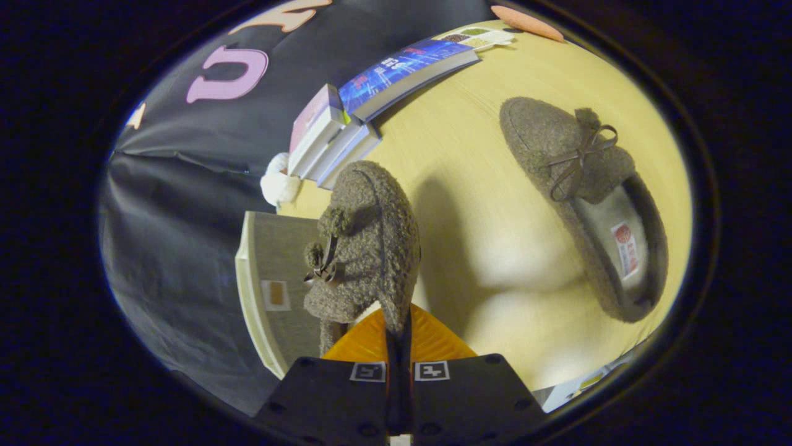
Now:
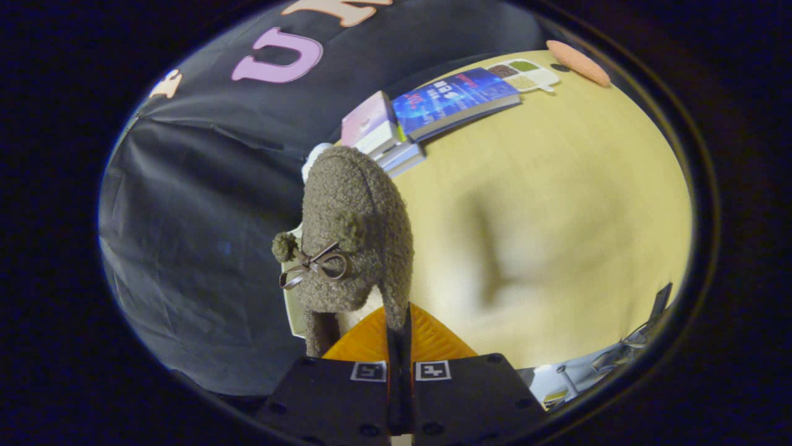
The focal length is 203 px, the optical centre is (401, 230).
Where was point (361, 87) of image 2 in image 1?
[309, 89]
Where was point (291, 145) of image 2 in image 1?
[254, 163]
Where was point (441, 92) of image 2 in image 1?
[388, 66]
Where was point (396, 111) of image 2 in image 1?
[342, 97]
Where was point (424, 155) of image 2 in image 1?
[379, 136]
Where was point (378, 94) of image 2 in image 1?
[325, 87]
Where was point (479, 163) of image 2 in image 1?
[445, 129]
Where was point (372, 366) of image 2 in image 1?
on the gripper
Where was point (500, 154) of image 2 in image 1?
[471, 113]
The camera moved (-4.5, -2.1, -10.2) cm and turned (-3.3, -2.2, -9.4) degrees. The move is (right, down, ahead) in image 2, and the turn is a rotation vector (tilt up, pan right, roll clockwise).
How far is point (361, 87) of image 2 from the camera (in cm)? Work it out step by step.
In image 1: (309, 89)
Lens distortion: too large to triangulate
Depth by eye ≈ 56.7 cm
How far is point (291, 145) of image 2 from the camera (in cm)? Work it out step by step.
In image 1: (254, 163)
Lens distortion: too large to triangulate
Depth by eye ≈ 81.2 cm
